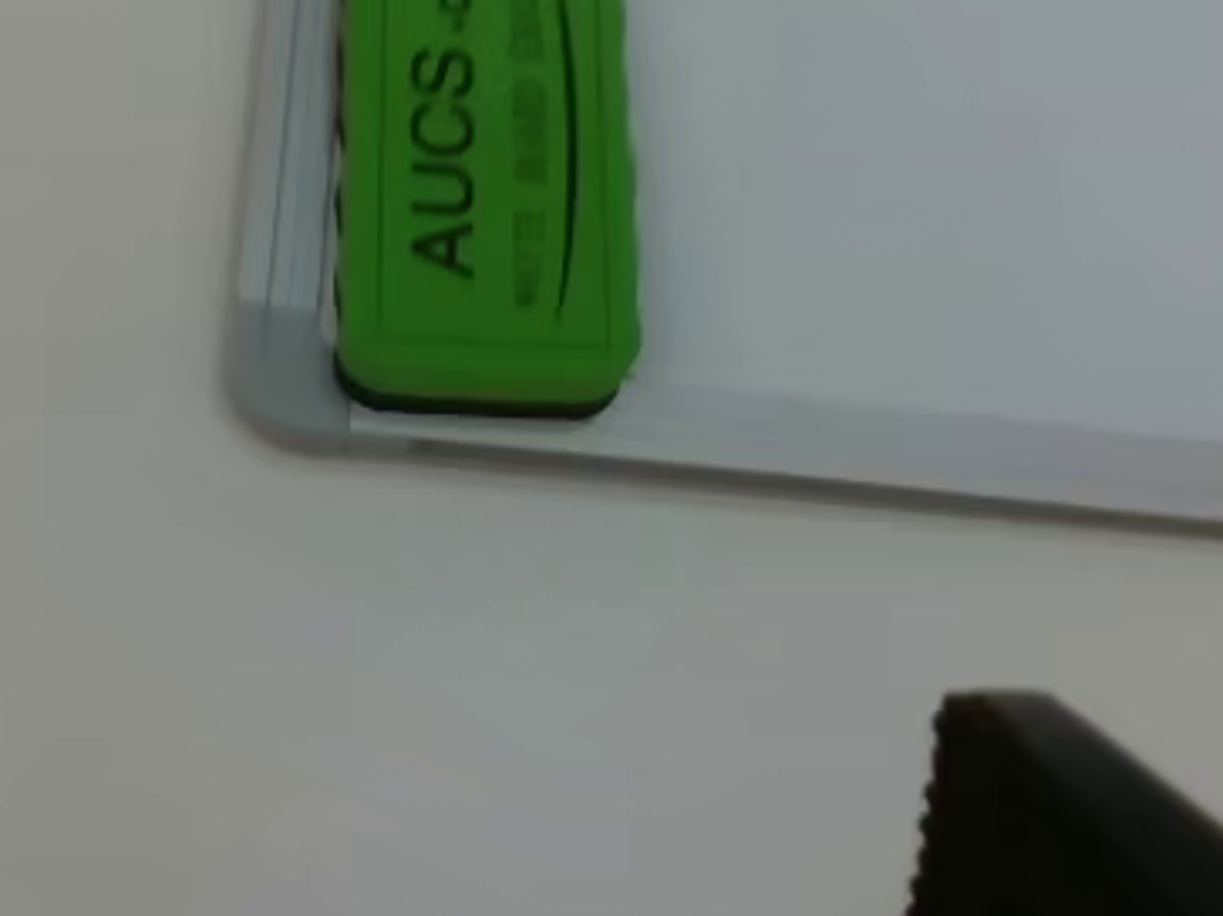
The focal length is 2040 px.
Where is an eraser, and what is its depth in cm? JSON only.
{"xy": [483, 166], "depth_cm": 40.3}
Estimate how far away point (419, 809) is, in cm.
37.8
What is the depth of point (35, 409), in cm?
40.4
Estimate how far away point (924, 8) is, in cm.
46.6
